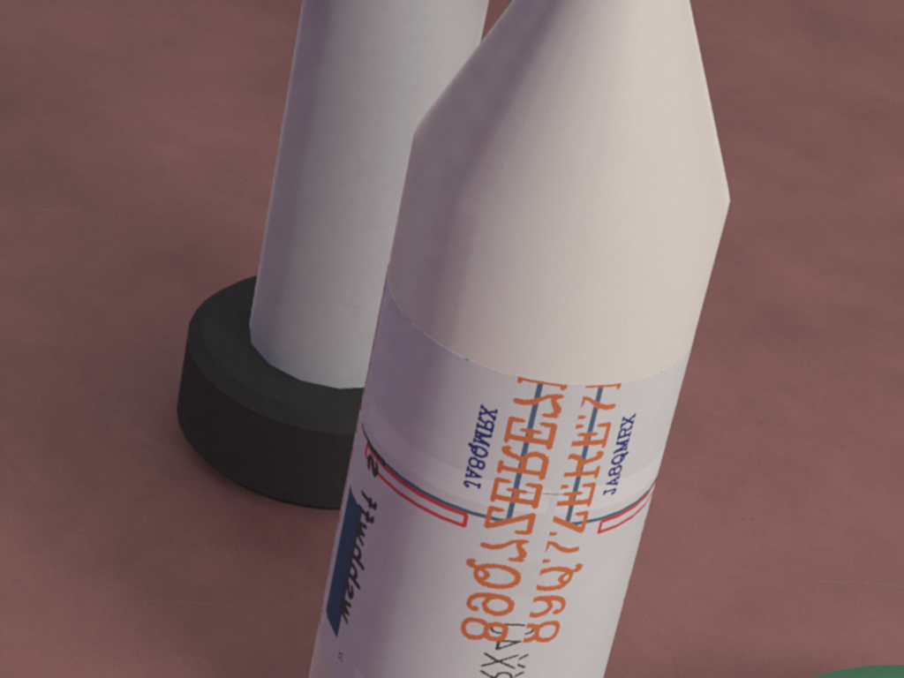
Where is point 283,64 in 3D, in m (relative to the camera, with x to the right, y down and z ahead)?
(-0.066, -0.107, 1.072)

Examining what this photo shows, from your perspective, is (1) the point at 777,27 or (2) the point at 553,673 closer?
(2) the point at 553,673

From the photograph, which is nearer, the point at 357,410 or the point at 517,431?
the point at 517,431

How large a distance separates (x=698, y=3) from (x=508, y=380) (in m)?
0.583

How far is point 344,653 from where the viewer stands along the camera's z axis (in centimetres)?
69.8

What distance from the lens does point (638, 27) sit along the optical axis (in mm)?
608

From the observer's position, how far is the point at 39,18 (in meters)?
1.067

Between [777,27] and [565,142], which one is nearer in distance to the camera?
[565,142]

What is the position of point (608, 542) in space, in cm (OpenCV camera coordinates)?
(3.8, 5.0, 67.0)

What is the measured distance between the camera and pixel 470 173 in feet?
2.034

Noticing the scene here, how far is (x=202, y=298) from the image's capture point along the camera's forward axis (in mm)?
919

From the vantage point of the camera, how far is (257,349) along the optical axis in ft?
2.736

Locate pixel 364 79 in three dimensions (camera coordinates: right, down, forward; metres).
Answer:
(-0.025, -0.073, 0.770)

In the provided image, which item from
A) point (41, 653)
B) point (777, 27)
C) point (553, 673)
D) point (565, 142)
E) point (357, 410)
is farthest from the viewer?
point (777, 27)

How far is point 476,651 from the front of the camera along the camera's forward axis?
2.218 ft

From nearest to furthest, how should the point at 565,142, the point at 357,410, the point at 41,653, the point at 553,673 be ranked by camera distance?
the point at 565,142
the point at 553,673
the point at 41,653
the point at 357,410

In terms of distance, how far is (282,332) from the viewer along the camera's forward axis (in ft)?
2.695

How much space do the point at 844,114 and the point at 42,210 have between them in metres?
0.352

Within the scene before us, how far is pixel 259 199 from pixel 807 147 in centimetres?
23.9

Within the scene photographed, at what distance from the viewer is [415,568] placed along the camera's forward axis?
66.9 centimetres

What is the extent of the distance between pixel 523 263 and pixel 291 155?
7.60 inches

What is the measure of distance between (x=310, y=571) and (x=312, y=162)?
4.71 inches

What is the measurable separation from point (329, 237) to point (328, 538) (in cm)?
9.2
